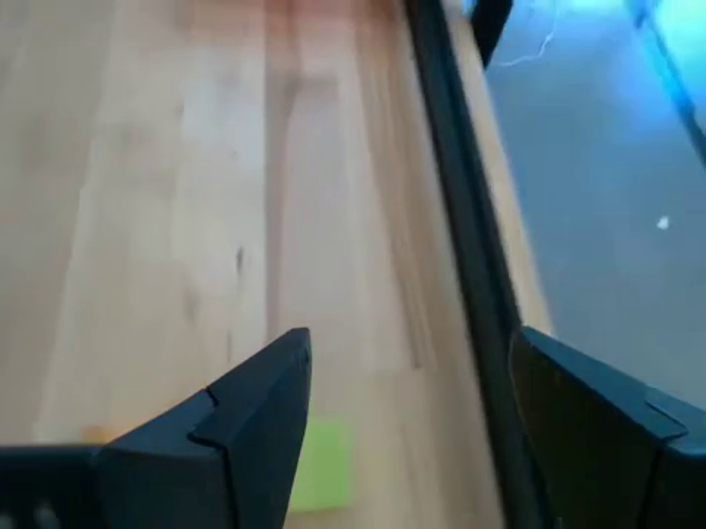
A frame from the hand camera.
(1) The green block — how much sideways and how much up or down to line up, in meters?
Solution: In the plane perpendicular to the gripper's axis, the tool must move to align with the green block by 0.028 m to the left and 0.076 m down.
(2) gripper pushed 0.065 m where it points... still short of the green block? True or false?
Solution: false
